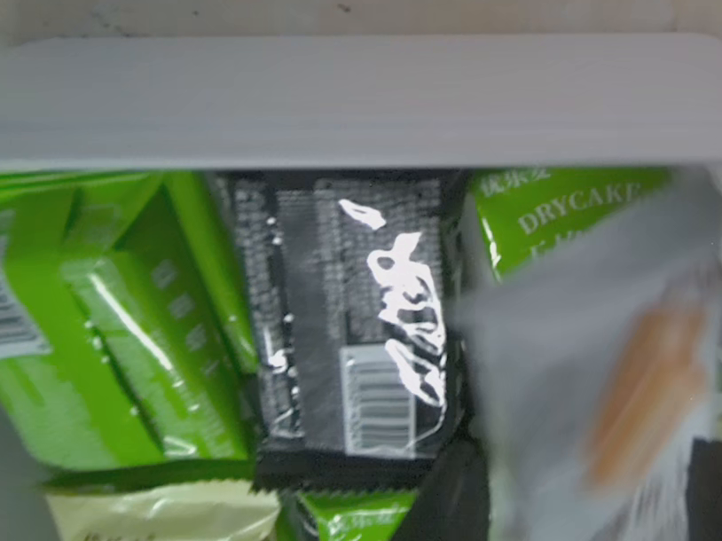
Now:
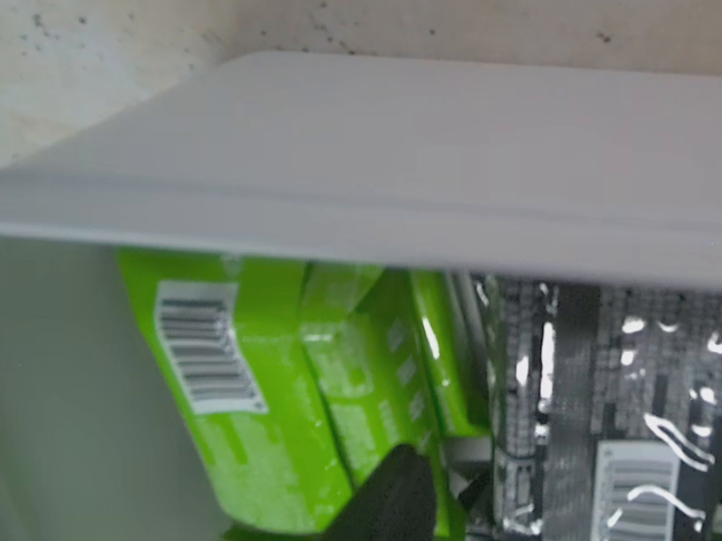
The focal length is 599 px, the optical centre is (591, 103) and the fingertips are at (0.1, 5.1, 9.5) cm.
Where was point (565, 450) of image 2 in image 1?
[309, 355]
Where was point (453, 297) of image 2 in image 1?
[228, 240]
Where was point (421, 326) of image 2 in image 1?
[197, 267]
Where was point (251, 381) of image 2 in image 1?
[31, 324]
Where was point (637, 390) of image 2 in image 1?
[366, 298]
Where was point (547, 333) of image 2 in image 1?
[279, 251]
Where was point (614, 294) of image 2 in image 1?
[329, 213]
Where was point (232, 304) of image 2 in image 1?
[2, 253]
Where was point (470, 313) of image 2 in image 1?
[235, 251]
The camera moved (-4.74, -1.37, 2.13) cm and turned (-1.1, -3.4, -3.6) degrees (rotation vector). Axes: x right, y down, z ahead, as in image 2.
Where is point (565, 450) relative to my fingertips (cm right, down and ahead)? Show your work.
Same point in image 1: (309, 355)
Lens distortion: small
Corrected for the turn = (309, 355) rotated by (1.1, 3.4, 3.6) degrees = (339, 319)
Disparity in x = 339 − 565 = -226 px
Pixels from centre = 339 − 591 = -252 px
Depth = (focal length × move right − pixels from centre × move ahead) / disparity = (599 × (-4.74) − (-252) × 2.13) / (-226) = (-2839.26 − (-536.76)) / (-226) = -2302.5 / (-226) = 10.2 cm
Right of the camera ≈ -0.4 cm
Down from the camera ≈ 5.5 cm
Offset = (right, down, depth) − fingertips = (-0.4, 5.5, 10.2) − (0.1, 5.1, 9.5) = (-0.5, 0.4, 0.7) cm
Between the fingers? yes
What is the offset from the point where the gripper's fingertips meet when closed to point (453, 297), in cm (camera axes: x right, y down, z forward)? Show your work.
Same point in image 1: (228, 240)
Lens distortion: small
Corrected for the turn = (228, 240) rotated by (1.1, 3.4, 3.6) degrees = (269, 203)
Disparity in x = 269 − 453 = -184 px
Pixels from centre = 269 − 591 = -322 px
Depth = (focal length × move right − pixels from centre × move ahead) / disparity = (599 × (-4.74) − (-322) × 2.13) / (-184) = (-2839.26 − (-685.86)) / (-184) = -2153.4 / (-184) = 11.7 cm
Right of the camera ≈ -2.7 cm
Down from the camera ≈ 3.5 cm
Offset = (right, down, depth) − fingertips = (-2.7, 3.5, 11.7) − (0.1, 5.1, 9.5) = (-2.8, -1.6, 2.2) cm
Between the fingers? no
